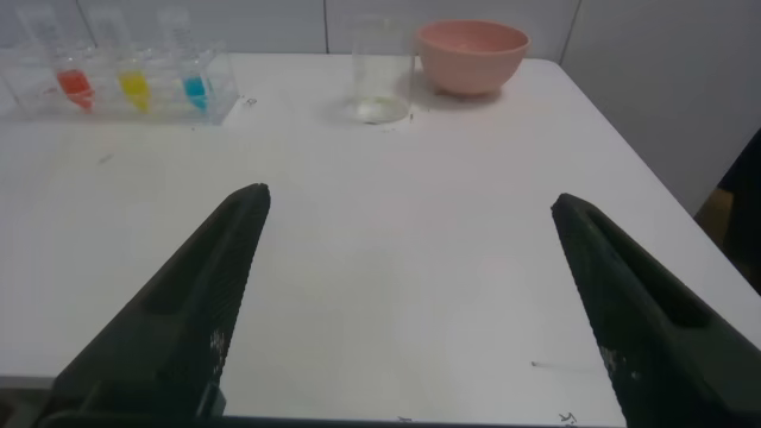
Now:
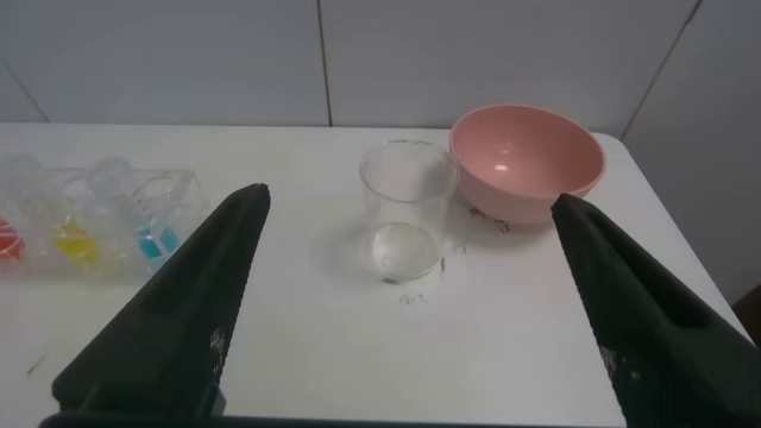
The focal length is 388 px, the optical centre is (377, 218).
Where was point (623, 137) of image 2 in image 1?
[561, 62]
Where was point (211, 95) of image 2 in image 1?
[234, 25]
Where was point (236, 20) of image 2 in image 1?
out of view
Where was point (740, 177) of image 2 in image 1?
[660, 101]
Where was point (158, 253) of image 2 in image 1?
[199, 94]
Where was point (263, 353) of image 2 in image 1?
[275, 154]
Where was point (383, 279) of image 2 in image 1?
[365, 122]
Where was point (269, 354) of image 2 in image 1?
[280, 154]
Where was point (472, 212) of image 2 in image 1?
[436, 94]
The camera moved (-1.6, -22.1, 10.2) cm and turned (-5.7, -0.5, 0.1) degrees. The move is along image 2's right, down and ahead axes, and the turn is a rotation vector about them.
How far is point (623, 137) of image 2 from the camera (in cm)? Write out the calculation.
Same point in image 1: (561, 62)
Lens distortion: small
Corrected for the turn = (561, 62) rotated by (5.7, 0.5, -0.1) degrees = (574, 14)
Disparity in y = 14 − 137 = -123 px
Pixels from centre = 14 − 218 = -204 px
Depth = (focal length × move down − pixels from centre × move ahead) ÷ disparity = (388 × (-22.1) − (-204) × 10.2) ÷ (-123) = (-8574.8 − (-2080.8)) ÷ (-123) = -6494 ÷ (-123) = 52.8 cm
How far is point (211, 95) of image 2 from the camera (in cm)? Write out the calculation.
Same point in image 1: (234, 25)
Lens distortion: small
Corrected for the turn = (234, 25) rotated by (5.7, 0.5, -0.1) degrees = (229, -25)
Disparity in y = -25 − 95 = -120 px
Pixels from centre = -25 − 218 = -243 px
Depth = (focal length × move down − pixels from centre × move ahead) ÷ disparity = (388 × (-22.1) − (-243) × 10.2) ÷ (-120) = (-8574.8 − (-2478.6)) ÷ (-120) = -6096.2 ÷ (-120) = 50.8 cm
